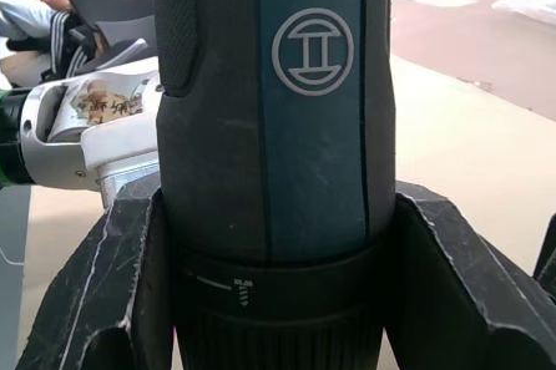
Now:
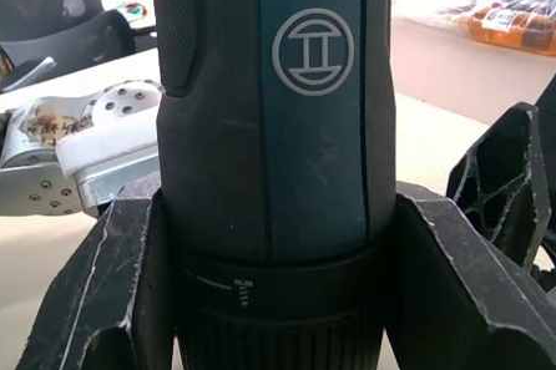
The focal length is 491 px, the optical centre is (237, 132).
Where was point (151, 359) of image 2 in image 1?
on the gripper
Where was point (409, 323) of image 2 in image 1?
on the gripper
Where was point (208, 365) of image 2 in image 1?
on the gripper
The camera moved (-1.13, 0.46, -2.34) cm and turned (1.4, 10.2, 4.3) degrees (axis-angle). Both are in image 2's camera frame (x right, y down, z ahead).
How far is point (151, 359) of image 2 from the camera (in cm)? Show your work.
In image 1: it moves with the camera, so can't triangulate
Estimated depth ≈ 6.1 cm
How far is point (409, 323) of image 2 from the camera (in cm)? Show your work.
In image 1: it moves with the camera, so can't triangulate
Estimated depth ≈ 7.4 cm
